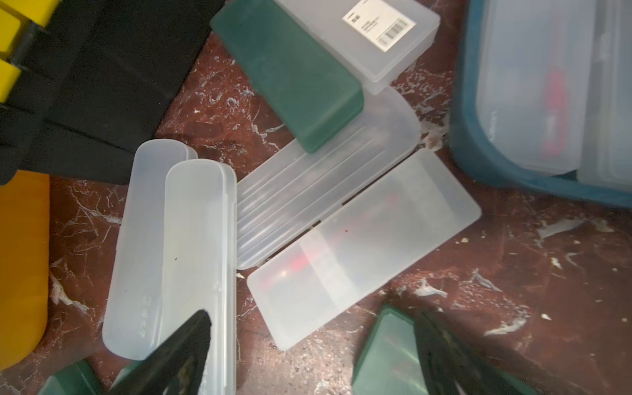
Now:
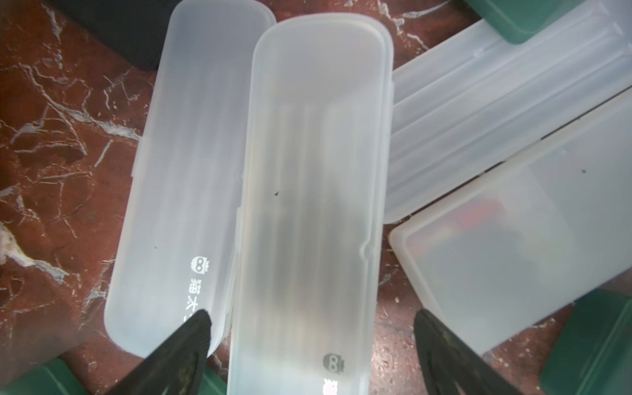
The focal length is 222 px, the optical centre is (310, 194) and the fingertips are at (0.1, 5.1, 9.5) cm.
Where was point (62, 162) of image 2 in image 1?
[86, 241]
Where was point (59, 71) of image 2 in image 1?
[85, 187]
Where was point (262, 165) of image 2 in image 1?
[171, 243]
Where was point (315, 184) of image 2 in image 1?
[192, 253]
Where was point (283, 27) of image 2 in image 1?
[176, 168]
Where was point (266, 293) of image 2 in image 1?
[174, 315]
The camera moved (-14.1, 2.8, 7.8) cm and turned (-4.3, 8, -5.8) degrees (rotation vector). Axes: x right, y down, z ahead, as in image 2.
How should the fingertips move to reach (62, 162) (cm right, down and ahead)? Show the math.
Match in image 1: (86, 241)
Lens distortion: small
Without the rotation = (86, 241) rotated by (4.3, -8, 5.8) degrees = (12, 202)
Disparity in x = 12 − 62 = -50 px
Pixels from centre = 12 − 310 = -298 px
Depth = (focal length × move right − pixels from centre × move ahead) / disparity = (222 × (-14.1) − (-298) × 7.8) / (-50) = (-3130.2 − (-2324.4)) / (-50) = -805.8 / (-50) = 16.1 cm
Right of the camera = (x − centre x) × depth / focal length = (62 − 310) × 16.1 / 222 = -18.0 cm
Down from the camera = (y − centre y) × depth / focal length = (162 − 194) × 16.1 / 222 = -2.3 cm
Offset = (right, down, depth) − fingertips = (-18.0, -2.3, 16.1) − (0.1, 5.1, 9.5) = (-18.1, -7.4, 6.6) cm
Would closing now pinch that exact spot? no
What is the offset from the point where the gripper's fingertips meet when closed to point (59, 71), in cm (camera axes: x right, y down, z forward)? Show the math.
Match in image 1: (85, 187)
Lens distortion: small, but non-square pixels can throw off triangulation
Depth by eye ≈ 17.0 cm
Right of the camera ≈ -19.2 cm
Down from the camera ≈ -8.8 cm
Offset = (right, down, depth) − fingertips = (-19.2, -8.8, 17.0) − (0.1, 5.1, 9.5) = (-19.3, -13.9, 7.5) cm
Would closing now pinch that exact spot? no
